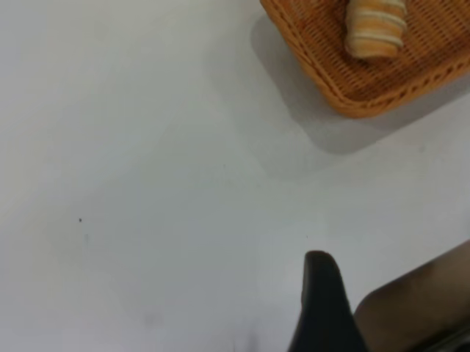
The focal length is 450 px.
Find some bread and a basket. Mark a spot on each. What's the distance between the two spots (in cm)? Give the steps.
Bread: at (376, 23), depth: about 45.8 cm
Basket: at (361, 88), depth: about 49.0 cm
Difference across the image: about 5.9 cm
Depth difference = 49.0 - 45.8 = 3.2 cm
Total distance = sqrt(difference across the image^2 + depth difference^2) = sqrt(5.9^2 + 3.2^2) = 6.7 cm
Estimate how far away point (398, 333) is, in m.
0.430
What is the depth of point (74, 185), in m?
0.490
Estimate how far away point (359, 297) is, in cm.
43.4
